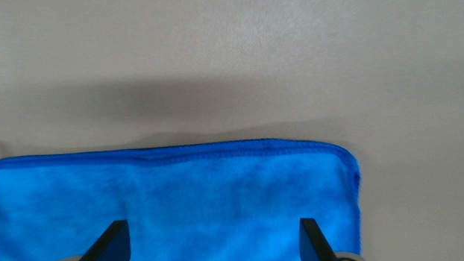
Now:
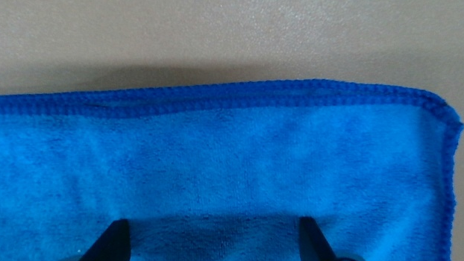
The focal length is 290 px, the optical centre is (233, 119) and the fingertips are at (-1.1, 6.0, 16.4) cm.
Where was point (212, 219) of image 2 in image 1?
[211, 226]
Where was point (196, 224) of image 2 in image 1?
[202, 227]
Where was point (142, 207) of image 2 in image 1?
[167, 220]
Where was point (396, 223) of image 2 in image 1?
[328, 226]
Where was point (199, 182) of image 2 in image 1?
[203, 203]
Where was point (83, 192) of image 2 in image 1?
[129, 211]
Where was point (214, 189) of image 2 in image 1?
[212, 207]
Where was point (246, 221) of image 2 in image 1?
[233, 226]
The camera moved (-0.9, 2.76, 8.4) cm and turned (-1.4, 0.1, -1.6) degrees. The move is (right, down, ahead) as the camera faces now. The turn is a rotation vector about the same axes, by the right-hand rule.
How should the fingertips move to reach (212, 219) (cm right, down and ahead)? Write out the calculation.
Same point in image 1: (211, 226)
Lens distortion: small
Without the rotation = (211, 226) rotated by (1.4, -0.1, 1.6) degrees = (208, 217)
Shift in x = 208 - 212 = -4 px, too small to triangulate
Depth by eye ≈ 14.8 cm
Right of the camera = (x - centre x) × depth / focal length = (212 - 233) × 14.8 / 290 = -1.1 cm
Down from the camera = (y - centre y) × depth / focal length = (219 - 119) × 14.8 / 290 = 5.1 cm
From the fingertips = (right, down, depth) - fingertips = (-1.1, 5.1, 14.8) - (-1.1, 6.0, 16.4) = (0.0, -0.9, -1.6) cm
Between the fingers? maybe
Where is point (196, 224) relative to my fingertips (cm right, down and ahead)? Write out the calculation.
Same point in image 1: (202, 227)
Lens distortion: small
Without the rotation = (202, 227) rotated by (1.4, -0.1, 1.6) degrees = (199, 218)
Shift in y = 218 - 224 = -6 px, too small to triangulate
Depth by eye ≈ 14.9 cm
Right of the camera = (x - centre x) × depth / focal length = (196 - 233) × 14.9 / 290 = -1.9 cm
Down from the camera = (y - centre y) × depth / focal length = (224 - 119) × 14.9 / 290 = 5.4 cm
From the fingertips = (right, down, depth) - fingertips = (-1.9, 5.4, 14.9) - (-1.1, 6.0, 16.4) = (-0.8, -0.6, -1.5) cm
Between the fingers? yes
